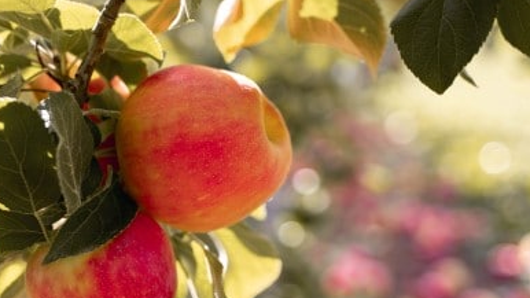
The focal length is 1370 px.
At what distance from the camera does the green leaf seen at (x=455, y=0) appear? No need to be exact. 56 cm
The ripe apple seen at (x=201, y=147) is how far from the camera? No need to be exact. 61 cm
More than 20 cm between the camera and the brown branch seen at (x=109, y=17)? Yep
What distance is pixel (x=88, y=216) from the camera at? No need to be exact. 57 cm
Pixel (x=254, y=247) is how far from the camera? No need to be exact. 73 cm
